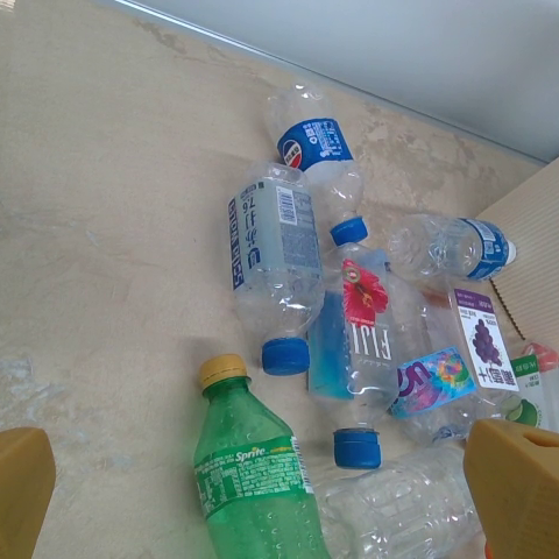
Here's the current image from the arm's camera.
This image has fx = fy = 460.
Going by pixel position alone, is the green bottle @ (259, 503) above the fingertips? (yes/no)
no

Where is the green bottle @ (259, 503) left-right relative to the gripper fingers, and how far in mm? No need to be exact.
right 3 millimeters

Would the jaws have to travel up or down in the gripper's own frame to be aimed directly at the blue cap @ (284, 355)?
down

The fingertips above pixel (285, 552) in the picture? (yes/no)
yes

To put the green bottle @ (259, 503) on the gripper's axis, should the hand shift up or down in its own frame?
down

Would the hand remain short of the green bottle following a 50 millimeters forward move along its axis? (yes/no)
yes

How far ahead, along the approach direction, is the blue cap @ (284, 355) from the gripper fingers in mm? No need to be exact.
about 180 millimeters

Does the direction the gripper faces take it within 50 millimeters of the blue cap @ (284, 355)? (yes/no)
no

